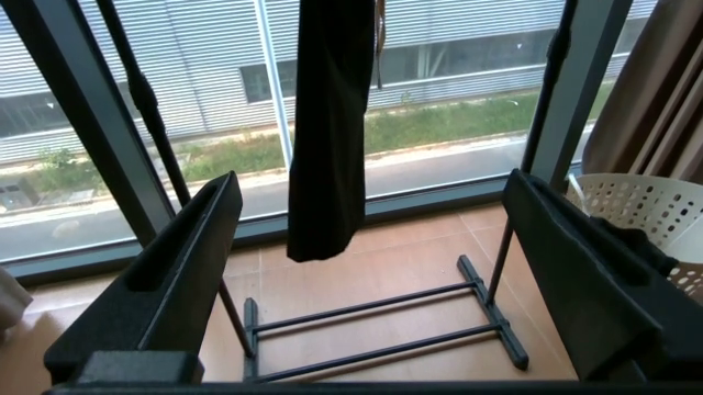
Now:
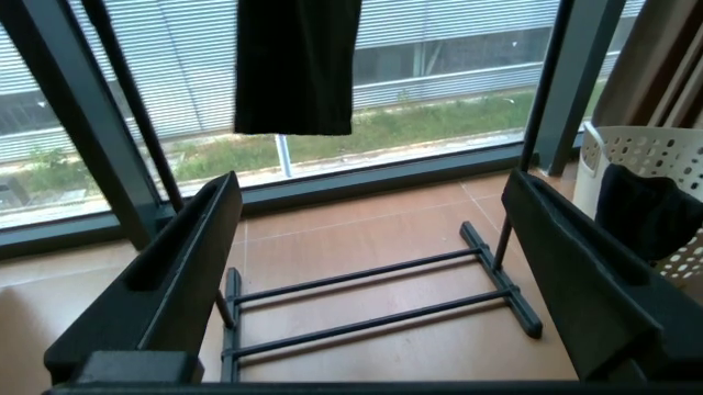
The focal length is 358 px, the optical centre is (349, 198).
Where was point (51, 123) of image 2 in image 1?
[60, 123]
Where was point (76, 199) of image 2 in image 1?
[84, 199]
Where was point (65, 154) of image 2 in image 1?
[73, 154]
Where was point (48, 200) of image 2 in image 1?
[57, 200]
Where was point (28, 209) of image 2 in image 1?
[37, 208]
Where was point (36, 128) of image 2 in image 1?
[45, 129]
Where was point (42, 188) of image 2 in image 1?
[51, 188]
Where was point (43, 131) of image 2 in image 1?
[52, 131]
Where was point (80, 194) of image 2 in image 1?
[88, 194]
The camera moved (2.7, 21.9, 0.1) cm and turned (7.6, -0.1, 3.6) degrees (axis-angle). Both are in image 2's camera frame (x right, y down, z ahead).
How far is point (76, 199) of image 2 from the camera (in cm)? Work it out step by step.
In image 1: (84, 199)
Lens distortion: small
Without the rotation = (84, 199) rotated by (-7.6, 0.1, -3.6) degrees = (84, 264)
Disparity in y = 264 - 199 = 65 px
Pixels from centre = 264 - 198 = 66 px
Depth = (focal length · move down - pixels from centre · move ahead) / disparity = (358 · 21.9 - 66 · 0.1) / 65 = (7840.2 - 6.6) / 65 = 7833.6 / 65 = 120.5 cm
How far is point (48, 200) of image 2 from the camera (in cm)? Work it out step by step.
In image 1: (57, 200)
Lens distortion: small
Without the rotation = (57, 200) rotated by (-7.6, 0.1, -3.6) degrees = (56, 266)
Disparity in y = 266 - 200 = 66 px
Pixels from centre = 266 - 198 = 68 px
Depth = (focal length · move down - pixels from centre · move ahead) / disparity = (358 · 21.9 - 68 · 0.1) / 66 = (7840.2 - 6.8) / 66 = 7833.4 / 66 = 118.7 cm
